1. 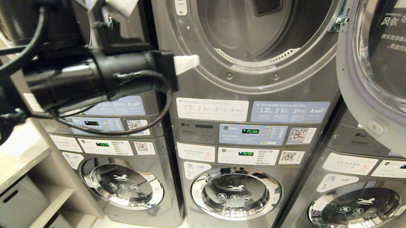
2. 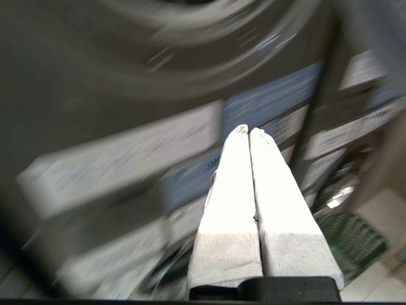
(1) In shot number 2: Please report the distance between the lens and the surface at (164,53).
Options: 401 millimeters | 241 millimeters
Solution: 401 millimeters
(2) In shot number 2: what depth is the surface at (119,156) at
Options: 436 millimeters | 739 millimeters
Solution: 436 millimeters
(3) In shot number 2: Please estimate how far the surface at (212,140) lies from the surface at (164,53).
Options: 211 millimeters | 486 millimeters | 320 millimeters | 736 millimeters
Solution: 211 millimeters
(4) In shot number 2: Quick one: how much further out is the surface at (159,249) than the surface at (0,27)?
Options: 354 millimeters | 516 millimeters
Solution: 354 millimeters
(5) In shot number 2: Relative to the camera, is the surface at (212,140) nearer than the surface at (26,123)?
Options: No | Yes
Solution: No
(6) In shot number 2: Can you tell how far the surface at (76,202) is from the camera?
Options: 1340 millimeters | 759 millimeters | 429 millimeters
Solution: 429 millimeters
